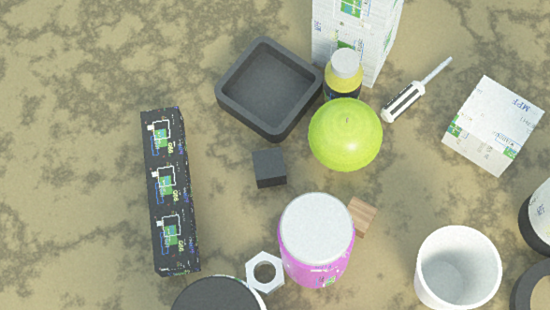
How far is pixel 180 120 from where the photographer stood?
2.596 ft

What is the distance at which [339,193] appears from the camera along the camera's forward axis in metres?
0.783

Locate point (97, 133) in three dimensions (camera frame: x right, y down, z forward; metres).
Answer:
(-0.207, -0.025, 0.819)

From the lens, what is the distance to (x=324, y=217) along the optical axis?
63.6 cm

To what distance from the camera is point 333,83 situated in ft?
2.482

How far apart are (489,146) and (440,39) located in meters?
0.172

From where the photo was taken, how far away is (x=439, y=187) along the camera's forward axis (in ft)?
2.560

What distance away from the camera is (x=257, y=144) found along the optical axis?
80.6 centimetres

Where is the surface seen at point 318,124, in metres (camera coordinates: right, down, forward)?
(0.046, -0.033, 0.743)

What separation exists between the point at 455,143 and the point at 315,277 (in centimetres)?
23.0

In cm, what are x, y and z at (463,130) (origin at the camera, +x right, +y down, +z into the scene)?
(20.0, -2.6, 73.9)

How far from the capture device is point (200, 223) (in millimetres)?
779

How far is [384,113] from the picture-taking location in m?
0.793

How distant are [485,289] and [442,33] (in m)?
0.330

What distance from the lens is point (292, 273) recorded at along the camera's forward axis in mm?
706
